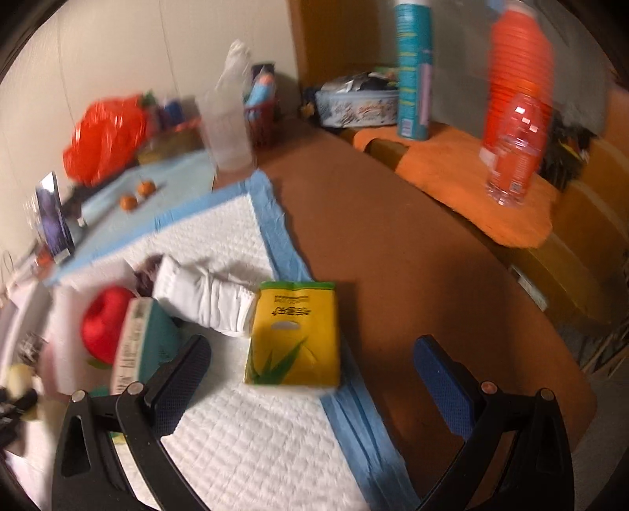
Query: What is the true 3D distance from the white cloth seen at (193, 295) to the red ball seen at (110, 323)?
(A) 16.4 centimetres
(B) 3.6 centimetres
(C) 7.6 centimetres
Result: C
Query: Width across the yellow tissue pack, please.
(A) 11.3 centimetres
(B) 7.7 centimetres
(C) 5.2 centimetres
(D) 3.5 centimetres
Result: C
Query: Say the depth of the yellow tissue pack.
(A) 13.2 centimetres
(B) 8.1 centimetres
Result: A
